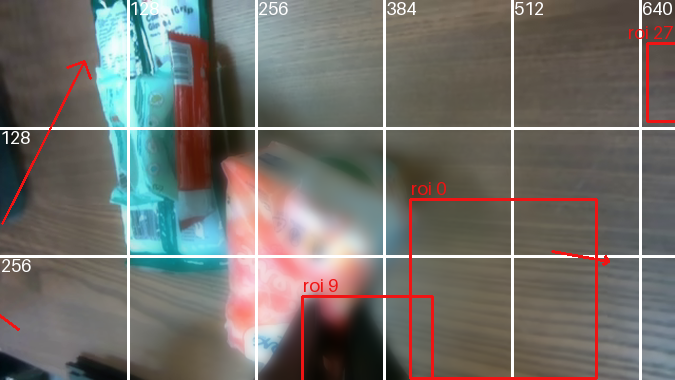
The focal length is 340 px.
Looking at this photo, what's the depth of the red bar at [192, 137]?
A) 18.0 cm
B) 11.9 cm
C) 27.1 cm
C
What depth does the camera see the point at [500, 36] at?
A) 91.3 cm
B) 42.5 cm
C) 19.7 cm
C
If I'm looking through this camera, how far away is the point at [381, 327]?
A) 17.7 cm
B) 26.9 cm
B
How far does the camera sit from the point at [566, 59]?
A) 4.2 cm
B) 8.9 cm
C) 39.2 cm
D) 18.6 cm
D
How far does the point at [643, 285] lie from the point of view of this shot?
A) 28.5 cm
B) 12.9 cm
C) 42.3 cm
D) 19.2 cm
D
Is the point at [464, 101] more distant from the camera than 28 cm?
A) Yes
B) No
B
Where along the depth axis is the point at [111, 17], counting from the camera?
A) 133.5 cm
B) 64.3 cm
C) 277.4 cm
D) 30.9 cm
D
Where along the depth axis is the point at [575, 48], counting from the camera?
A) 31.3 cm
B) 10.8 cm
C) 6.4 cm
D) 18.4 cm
D
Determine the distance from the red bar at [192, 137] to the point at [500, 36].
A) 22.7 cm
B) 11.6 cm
A
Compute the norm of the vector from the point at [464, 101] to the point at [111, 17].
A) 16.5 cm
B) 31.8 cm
B
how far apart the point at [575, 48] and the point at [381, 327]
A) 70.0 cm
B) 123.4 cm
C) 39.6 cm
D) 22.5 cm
D
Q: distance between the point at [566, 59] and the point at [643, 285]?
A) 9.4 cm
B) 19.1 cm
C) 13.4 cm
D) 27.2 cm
C
